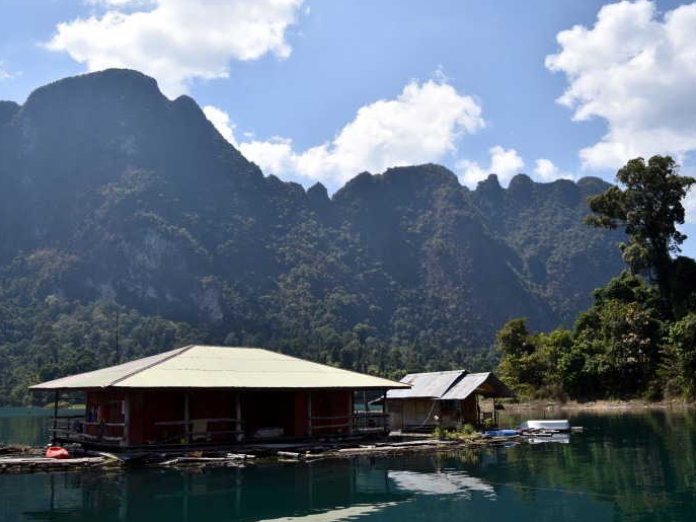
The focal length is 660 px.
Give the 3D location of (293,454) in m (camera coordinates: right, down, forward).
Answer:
(-1.94, 6.85, 23.55)

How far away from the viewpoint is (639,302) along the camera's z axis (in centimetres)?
6480

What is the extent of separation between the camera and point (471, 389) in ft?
108

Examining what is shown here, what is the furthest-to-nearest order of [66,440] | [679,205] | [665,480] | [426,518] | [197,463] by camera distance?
[679,205] → [66,440] → [197,463] → [665,480] → [426,518]

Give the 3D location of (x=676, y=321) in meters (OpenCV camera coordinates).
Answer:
(28.00, 5.19, 57.24)

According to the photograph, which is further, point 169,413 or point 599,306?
point 599,306

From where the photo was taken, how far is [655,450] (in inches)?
985

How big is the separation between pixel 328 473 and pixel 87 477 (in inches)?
293

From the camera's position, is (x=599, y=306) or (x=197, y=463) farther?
(x=599, y=306)

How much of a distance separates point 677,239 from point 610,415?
20.0m

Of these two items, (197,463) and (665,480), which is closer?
(665,480)

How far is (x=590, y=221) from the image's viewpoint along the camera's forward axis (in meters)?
61.2

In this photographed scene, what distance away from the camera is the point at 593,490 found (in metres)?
17.4

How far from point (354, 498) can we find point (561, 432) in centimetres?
2018

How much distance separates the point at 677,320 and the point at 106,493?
52.4 metres

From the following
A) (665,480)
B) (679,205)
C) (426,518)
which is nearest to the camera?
(426,518)

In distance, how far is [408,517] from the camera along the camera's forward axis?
1447cm

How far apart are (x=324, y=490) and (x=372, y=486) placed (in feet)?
4.89

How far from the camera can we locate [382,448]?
25.6m

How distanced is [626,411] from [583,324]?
15.1m

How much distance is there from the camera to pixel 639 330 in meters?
58.9

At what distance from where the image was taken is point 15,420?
65807 mm

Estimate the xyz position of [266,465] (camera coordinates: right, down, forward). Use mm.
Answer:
(-2763, 6966, 22620)
